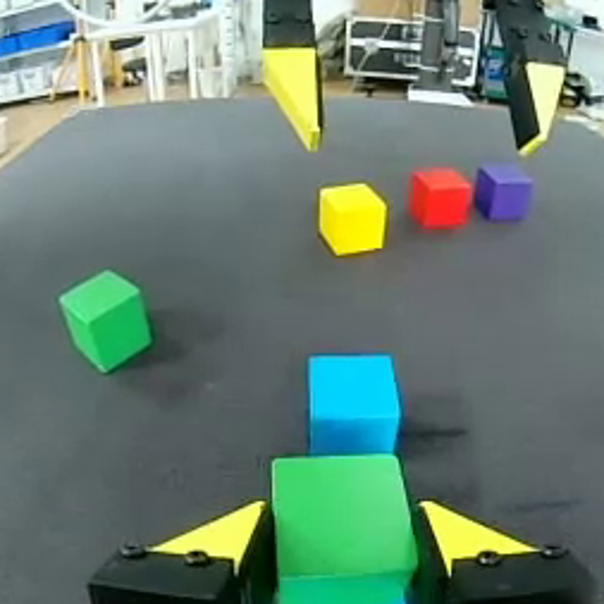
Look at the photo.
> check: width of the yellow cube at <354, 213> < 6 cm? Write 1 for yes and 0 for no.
1
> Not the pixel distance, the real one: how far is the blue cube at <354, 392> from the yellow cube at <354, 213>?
The distance of the blue cube at <354, 392> from the yellow cube at <354, 213> is about 14.2 cm.
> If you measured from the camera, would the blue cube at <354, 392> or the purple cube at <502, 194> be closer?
Weighing the blue cube at <354, 392> against the purple cube at <502, 194> for camera distance, the nearer is the blue cube.
